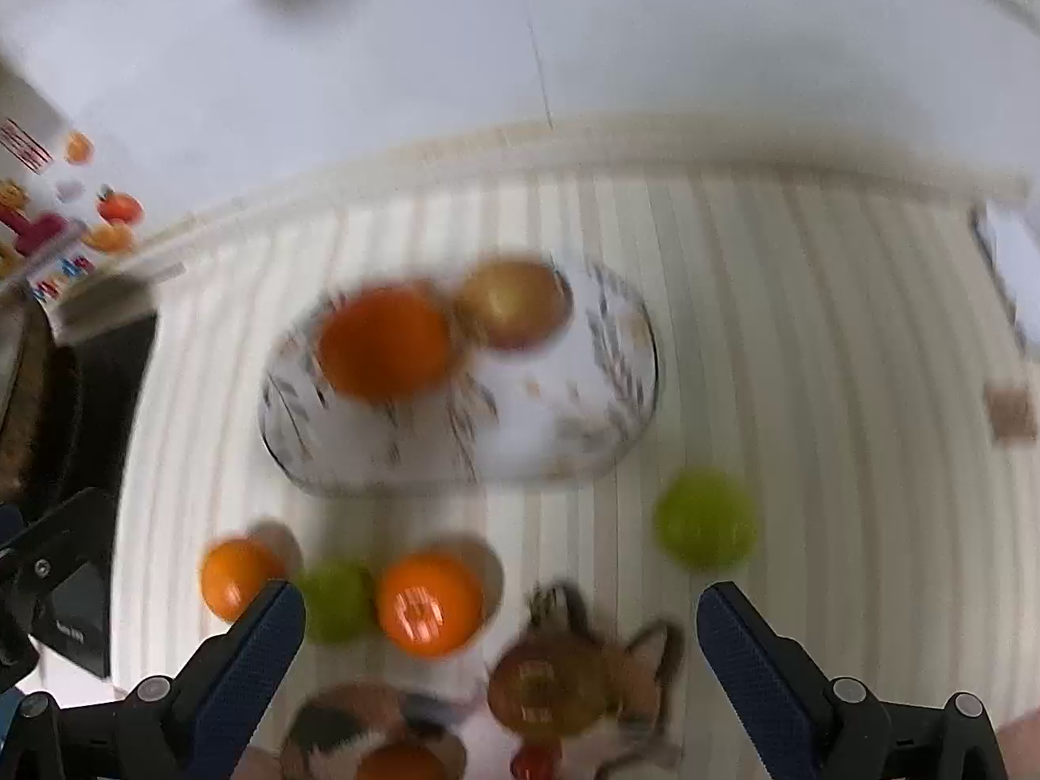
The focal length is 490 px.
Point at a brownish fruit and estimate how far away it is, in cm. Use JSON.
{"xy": [550, 689], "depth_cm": 22.5}
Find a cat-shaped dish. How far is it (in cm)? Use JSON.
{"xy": [581, 773], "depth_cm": 25.0}
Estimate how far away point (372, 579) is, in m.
0.311
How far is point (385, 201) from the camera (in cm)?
40.7
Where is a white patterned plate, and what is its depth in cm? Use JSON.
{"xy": [564, 430], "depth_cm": 30.2}
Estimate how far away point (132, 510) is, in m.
0.379
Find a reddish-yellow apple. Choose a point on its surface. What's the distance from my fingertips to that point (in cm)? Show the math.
Where the fingertips would meet: at (503, 581), depth: about 12.9 cm
Reddish-yellow apple: at (514, 303), depth: about 27.5 cm
Forward = object depth - fingertip depth = 27.5 - 12.9 = 14.6 cm
Right of the fingertips: about 0.8 cm
Down from the fingertips: about -11.9 cm
Total distance = sqrt(forward^2 + right^2 + down^2) = sqrt(14.6^2 + 0.8^2 + (-11.9)^2) = 18.9 cm
